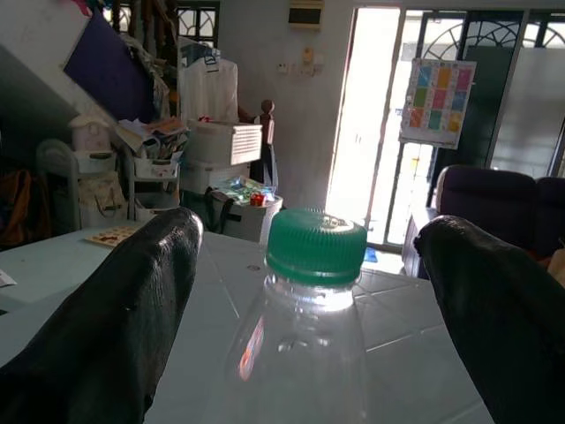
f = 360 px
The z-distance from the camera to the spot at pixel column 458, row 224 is 8.9 cm.
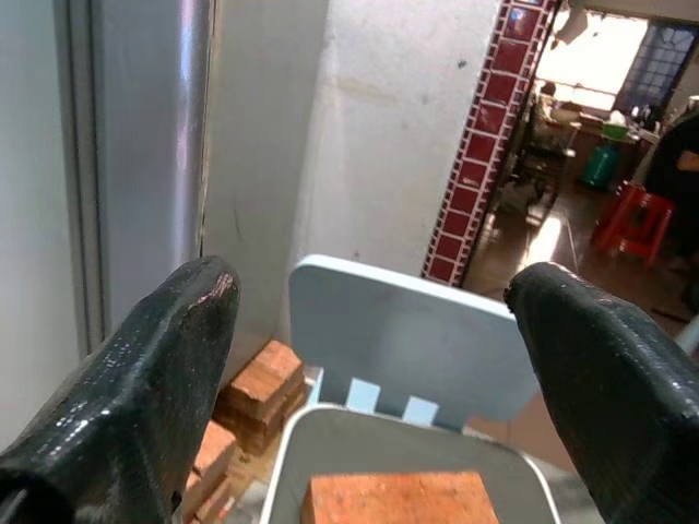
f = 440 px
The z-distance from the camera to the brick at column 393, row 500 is 47.7 cm.
